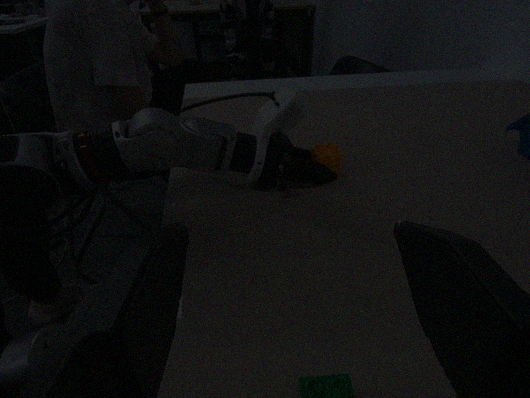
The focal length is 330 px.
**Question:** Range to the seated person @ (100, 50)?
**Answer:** 34.9 in

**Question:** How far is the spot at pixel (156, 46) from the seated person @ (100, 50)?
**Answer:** 12.9 in

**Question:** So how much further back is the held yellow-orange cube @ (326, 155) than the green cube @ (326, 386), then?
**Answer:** 8.6 in

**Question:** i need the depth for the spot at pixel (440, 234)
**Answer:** 3.3 in

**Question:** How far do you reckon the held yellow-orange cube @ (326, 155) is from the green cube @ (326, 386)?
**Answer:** 10.9 in

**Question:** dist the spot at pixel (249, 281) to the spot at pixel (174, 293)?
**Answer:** 8.6 in

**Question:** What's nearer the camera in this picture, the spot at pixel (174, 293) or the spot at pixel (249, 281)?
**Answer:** the spot at pixel (174, 293)

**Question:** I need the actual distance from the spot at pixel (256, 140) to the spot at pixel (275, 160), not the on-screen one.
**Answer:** 1.3 in

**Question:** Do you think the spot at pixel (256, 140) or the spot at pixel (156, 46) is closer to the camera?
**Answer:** the spot at pixel (256, 140)

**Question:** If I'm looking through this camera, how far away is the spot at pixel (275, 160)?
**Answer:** 15.4 in

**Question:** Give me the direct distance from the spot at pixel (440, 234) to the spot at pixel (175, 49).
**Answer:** 51.2 in

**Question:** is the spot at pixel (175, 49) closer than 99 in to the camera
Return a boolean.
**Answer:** true

